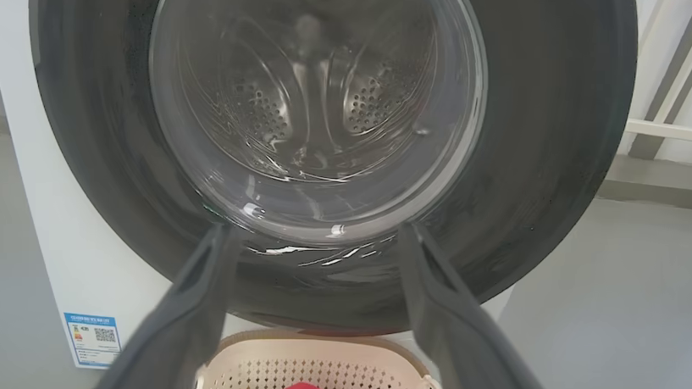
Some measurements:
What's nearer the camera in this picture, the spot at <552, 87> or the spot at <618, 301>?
The spot at <552, 87>
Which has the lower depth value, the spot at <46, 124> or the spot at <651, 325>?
The spot at <46, 124>
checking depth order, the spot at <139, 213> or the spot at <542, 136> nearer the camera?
The spot at <542, 136>
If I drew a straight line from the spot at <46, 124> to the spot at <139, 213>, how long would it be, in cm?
Approx. 13.1 cm
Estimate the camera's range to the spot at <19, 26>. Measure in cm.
Approx. 33.8 cm
